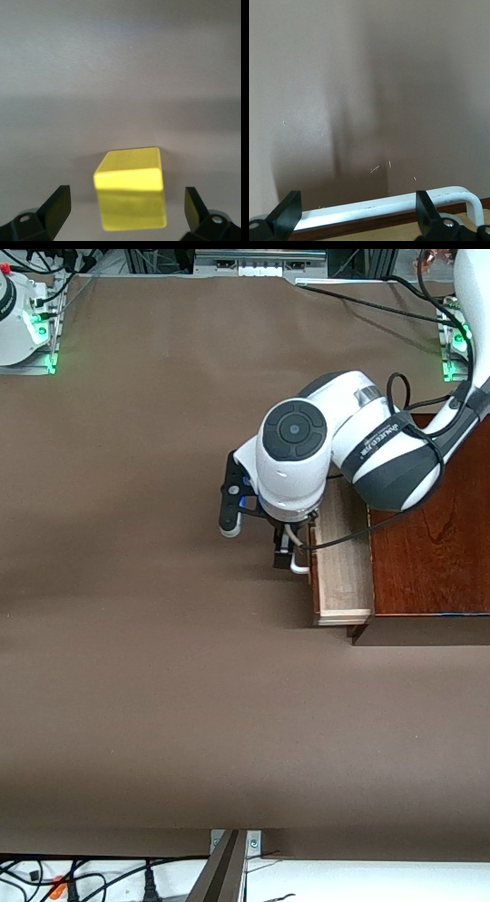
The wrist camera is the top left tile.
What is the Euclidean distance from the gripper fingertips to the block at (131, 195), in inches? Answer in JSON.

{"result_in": 0.8}

